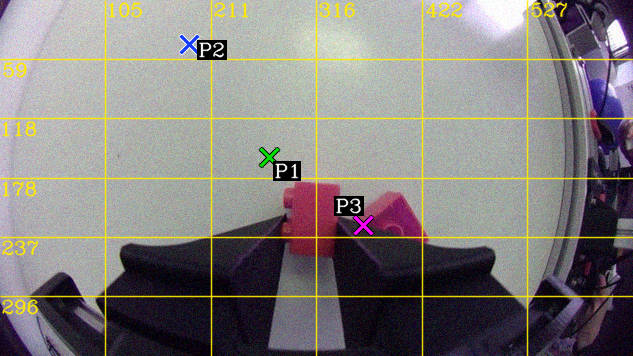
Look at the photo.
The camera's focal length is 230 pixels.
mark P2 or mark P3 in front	mark P3
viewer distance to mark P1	12 centimetres
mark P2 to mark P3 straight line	16 centimetres
